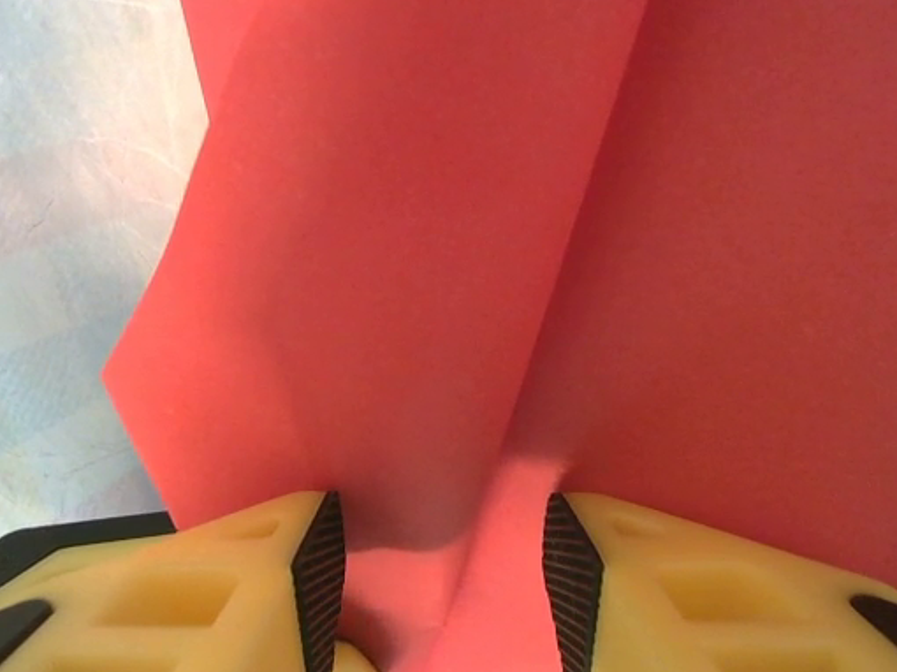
tool-frame up/down offset to the red paper sheet at (421,306): Up: 1.3 in.
the red paper sheet at (421,306) distance from lens: 3.1 in.
